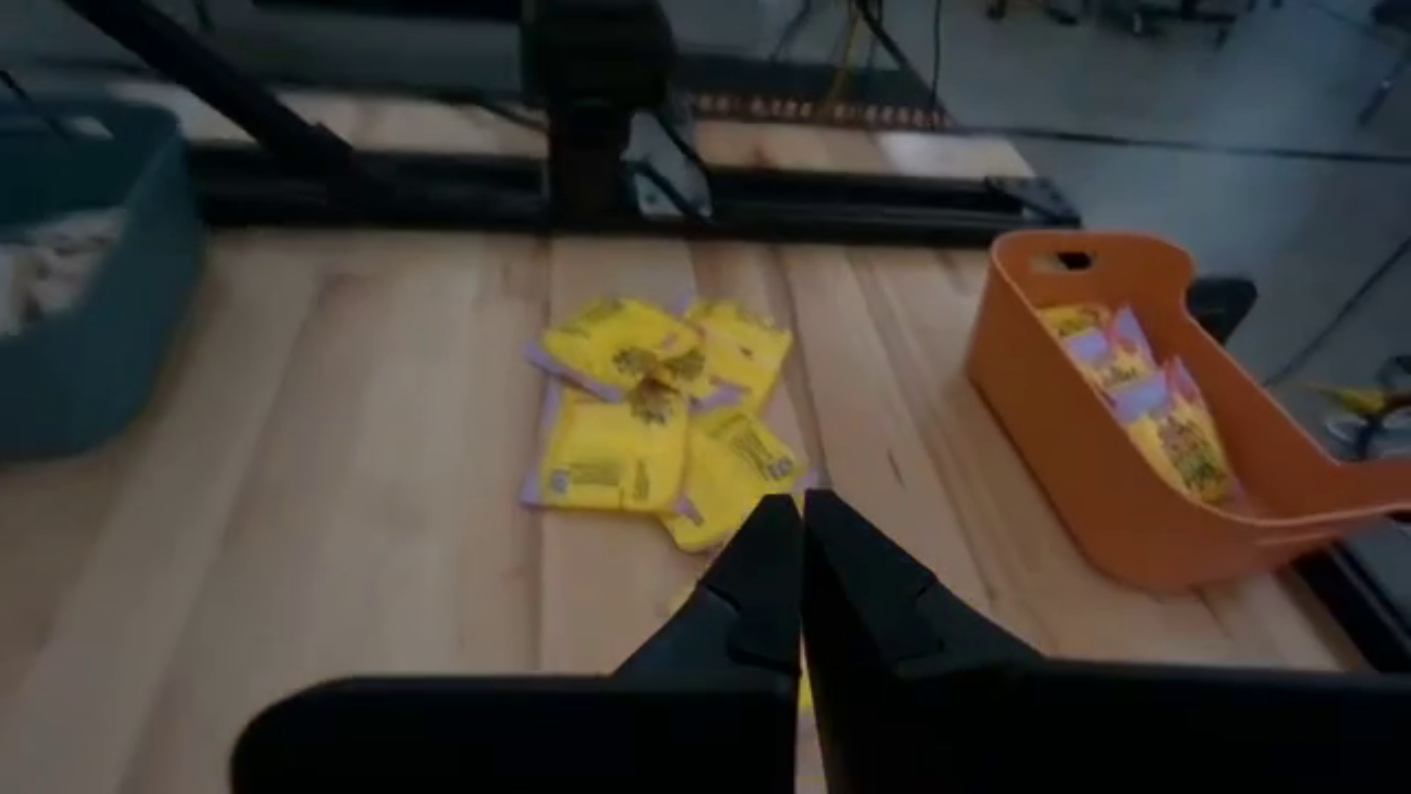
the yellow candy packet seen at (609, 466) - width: 7.2 centimetres
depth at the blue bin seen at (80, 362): 29.9 centimetres
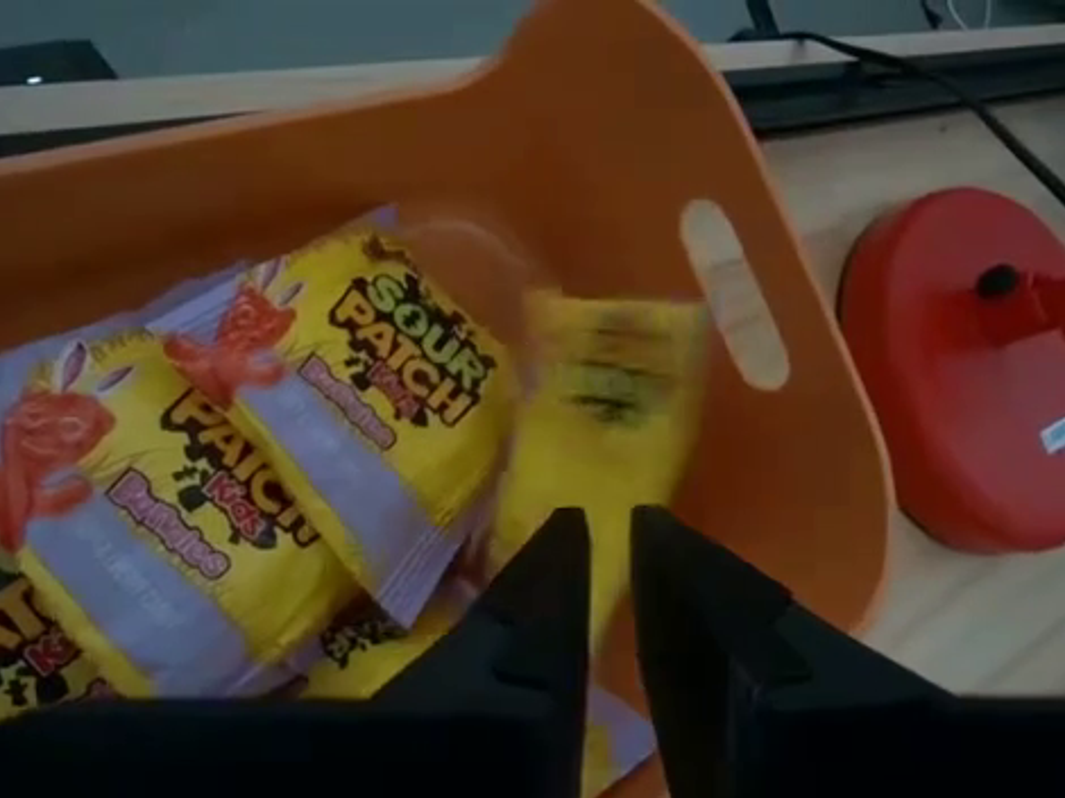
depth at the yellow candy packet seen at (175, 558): 12.5 centimetres
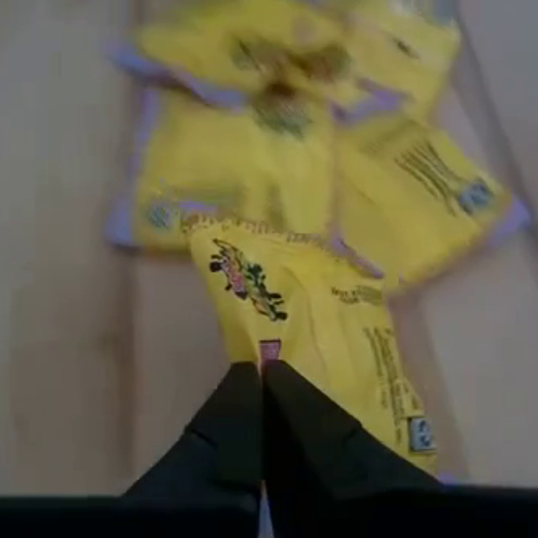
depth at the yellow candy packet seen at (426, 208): 17.9 centimetres
